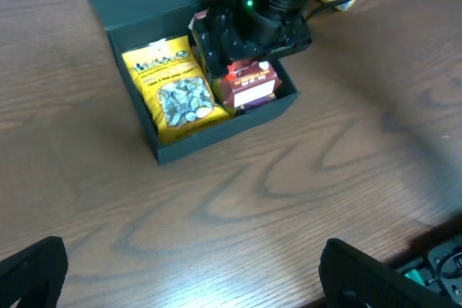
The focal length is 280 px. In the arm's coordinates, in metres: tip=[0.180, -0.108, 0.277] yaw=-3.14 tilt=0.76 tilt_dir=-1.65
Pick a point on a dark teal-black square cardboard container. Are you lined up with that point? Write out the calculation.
Dark teal-black square cardboard container: at (140, 21)
Going straight down, the gripper lands at: (172, 244)
Error right in the picture ≈ -0.055 m
Error up in the picture ≈ 0.288 m
Picture right, in the arm's axes = (cos(yaw), sin(yaw)) = (cos(-3.14), sin(-3.14)) = (-1.000, -0.002)
Picture up, in the arm's axes = (-sin(yaw), cos(yaw)) = (0.002, -1.000)
Move = error right × picture right + error up × picture up = -0.055 × (-1.000, -0.002) + 0.288 × (0.002, -1.000) = (0.056, -0.288) m
Goal = tip + move = (0.180, -0.108) + (0.056, -0.288) = (0.236, -0.396) m
Distance to move = √(0.056² + (-0.288)²) = 0.293 m
Lined up (within 0.02 m)? 0.293 ≥ 0.02, so no
